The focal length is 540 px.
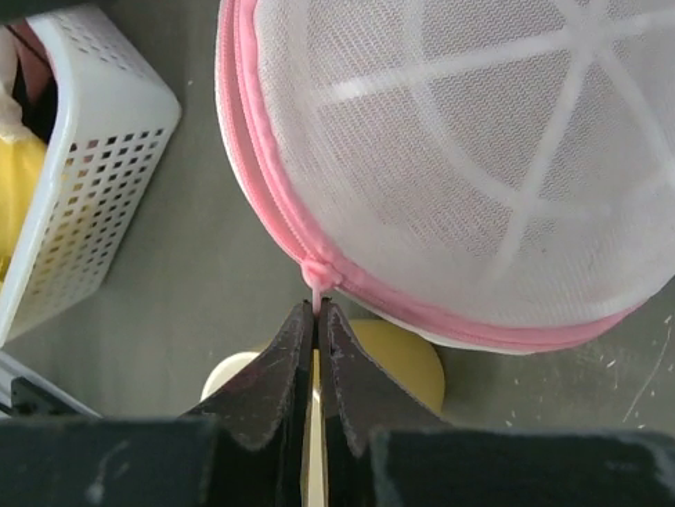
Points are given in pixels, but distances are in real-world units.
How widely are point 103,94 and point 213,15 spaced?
9.9cm

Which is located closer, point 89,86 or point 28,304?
point 89,86

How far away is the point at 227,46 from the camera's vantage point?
13.5 cm

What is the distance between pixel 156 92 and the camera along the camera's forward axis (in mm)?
333

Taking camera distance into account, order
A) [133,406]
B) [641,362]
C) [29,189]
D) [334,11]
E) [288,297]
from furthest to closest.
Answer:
[133,406]
[29,189]
[288,297]
[641,362]
[334,11]

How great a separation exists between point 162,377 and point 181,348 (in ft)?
0.128

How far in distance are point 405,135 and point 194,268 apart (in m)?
0.276

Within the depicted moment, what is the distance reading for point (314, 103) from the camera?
13.0cm

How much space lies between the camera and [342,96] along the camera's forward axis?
0.130 m

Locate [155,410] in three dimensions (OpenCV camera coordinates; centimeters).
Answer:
(-14.5, 12.5, 43.3)

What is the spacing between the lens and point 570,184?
14.1 cm

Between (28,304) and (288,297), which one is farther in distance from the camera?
(28,304)

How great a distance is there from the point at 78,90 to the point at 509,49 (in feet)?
0.691

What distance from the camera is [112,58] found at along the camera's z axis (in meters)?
0.315

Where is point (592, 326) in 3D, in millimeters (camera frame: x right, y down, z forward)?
(72, 20, 152)

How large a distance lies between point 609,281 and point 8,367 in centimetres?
60.5

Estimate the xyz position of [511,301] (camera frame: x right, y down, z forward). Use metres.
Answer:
(0.047, 0.013, 0.146)

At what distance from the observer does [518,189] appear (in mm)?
139

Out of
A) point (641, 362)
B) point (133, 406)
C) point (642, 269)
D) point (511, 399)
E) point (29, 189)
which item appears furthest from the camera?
point (133, 406)

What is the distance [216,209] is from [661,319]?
0.260 metres

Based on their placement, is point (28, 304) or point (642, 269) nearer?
point (642, 269)

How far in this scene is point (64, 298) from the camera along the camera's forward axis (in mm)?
398

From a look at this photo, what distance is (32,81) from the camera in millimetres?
368
